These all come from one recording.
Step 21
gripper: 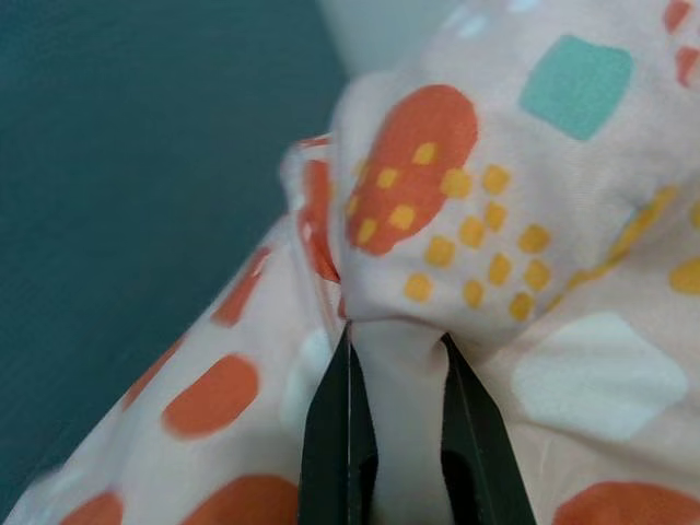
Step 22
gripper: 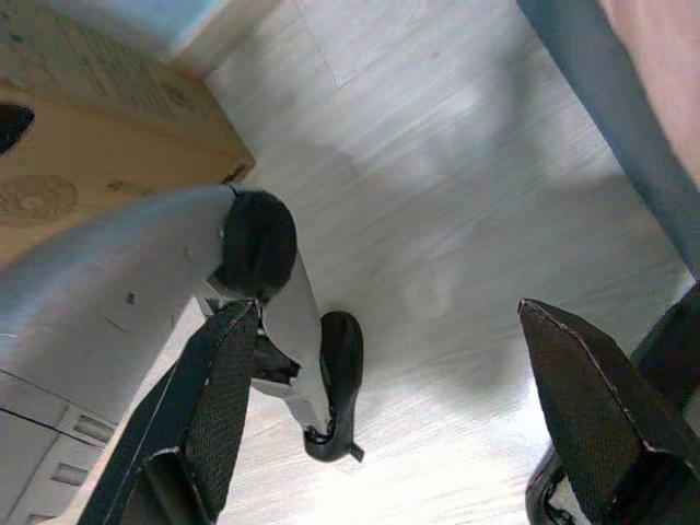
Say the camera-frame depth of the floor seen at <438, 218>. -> 55.6 cm
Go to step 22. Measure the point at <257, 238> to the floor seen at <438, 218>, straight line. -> 30.7 cm
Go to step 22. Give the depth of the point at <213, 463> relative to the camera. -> 7.8 cm
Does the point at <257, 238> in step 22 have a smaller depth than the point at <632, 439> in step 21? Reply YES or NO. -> NO
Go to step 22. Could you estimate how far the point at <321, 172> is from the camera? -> 62.7 cm
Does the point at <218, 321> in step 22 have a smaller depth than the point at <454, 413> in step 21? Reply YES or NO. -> NO
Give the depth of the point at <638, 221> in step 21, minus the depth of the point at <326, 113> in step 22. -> -53.7 cm
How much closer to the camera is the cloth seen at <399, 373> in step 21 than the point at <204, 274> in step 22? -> 20.4 cm
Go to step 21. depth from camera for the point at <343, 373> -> 7.4 cm
